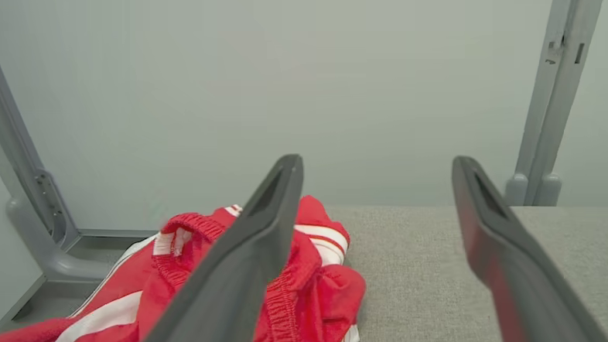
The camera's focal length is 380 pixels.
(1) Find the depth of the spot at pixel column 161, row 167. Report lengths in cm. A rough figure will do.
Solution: 82
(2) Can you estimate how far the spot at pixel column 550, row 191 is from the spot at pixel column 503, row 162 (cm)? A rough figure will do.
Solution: 12
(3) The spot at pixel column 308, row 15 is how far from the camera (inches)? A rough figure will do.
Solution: 24
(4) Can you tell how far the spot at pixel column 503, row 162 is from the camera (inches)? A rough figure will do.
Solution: 27
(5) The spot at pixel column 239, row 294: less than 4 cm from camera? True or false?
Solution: false
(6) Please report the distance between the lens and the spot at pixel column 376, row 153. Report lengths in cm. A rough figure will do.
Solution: 72
